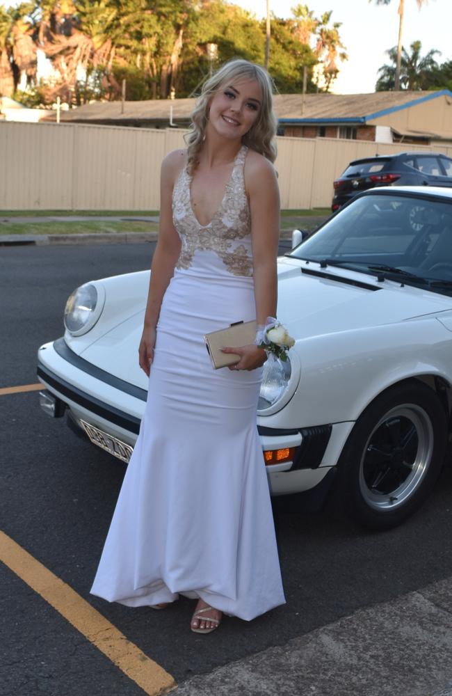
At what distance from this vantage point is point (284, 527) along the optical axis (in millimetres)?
3820

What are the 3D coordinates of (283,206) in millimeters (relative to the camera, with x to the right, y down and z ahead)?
(1842, -4543, 27047)

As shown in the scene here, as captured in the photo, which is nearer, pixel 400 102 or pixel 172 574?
pixel 172 574

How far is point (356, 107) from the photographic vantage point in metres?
40.9

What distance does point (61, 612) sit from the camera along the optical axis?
2990mm

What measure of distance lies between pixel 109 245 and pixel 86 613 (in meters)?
12.9

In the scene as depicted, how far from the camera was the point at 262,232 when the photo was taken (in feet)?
9.08

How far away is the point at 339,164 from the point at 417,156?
9678 mm

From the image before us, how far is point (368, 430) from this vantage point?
11.4 feet

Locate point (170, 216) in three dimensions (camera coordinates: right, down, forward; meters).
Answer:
(-0.20, -0.47, 3.00)

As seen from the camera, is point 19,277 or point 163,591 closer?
point 163,591

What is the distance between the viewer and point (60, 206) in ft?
70.3

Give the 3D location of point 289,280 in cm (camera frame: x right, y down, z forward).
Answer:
(34, -36, 449)

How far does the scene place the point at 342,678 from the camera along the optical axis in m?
2.68

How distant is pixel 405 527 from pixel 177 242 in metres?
1.76

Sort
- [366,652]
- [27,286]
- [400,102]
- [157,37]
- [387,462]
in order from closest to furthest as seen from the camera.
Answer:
[366,652] < [387,462] < [27,286] < [400,102] < [157,37]

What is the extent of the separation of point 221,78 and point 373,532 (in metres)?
2.08

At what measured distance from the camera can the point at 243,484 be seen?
2.87m

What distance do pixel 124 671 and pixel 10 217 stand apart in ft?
53.4

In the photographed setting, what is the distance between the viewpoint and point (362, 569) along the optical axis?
3461mm

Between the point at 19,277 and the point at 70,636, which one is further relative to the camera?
the point at 19,277

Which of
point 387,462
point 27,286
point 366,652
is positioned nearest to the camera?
point 366,652

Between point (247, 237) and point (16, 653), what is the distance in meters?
1.56
